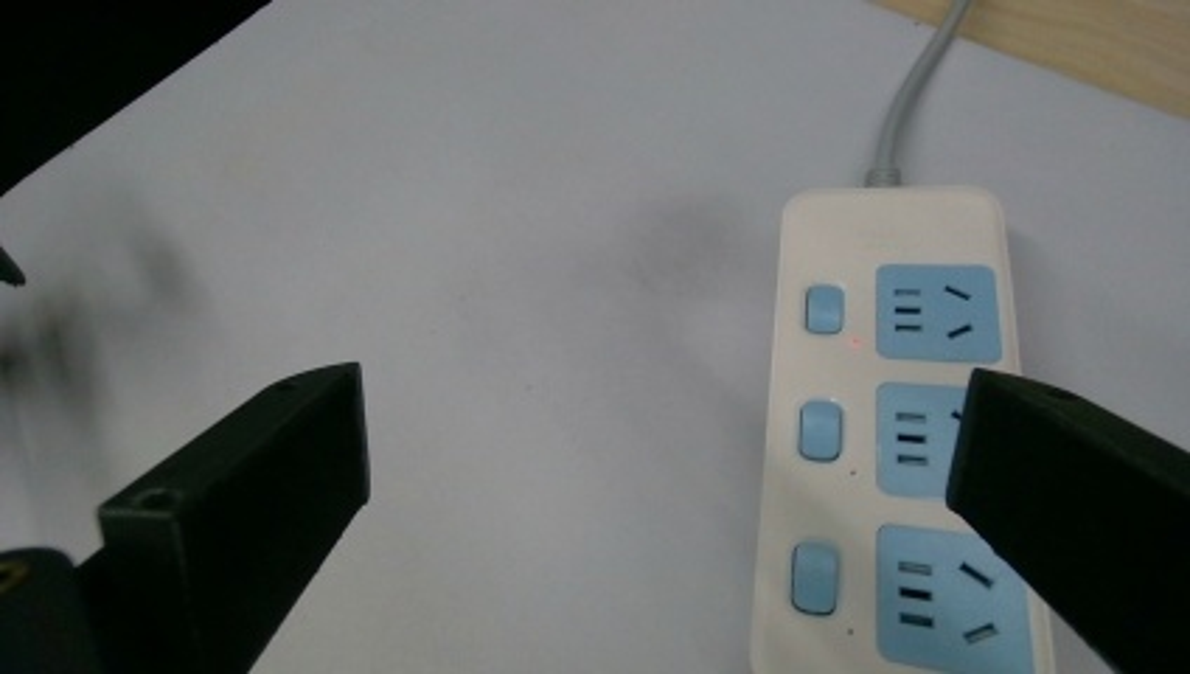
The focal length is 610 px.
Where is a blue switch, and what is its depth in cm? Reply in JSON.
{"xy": [815, 554], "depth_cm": 16.4}
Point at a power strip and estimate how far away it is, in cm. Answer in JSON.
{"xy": [891, 596], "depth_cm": 15.6}
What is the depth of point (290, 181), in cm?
35.2
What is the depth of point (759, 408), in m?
0.217
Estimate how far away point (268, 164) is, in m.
0.365
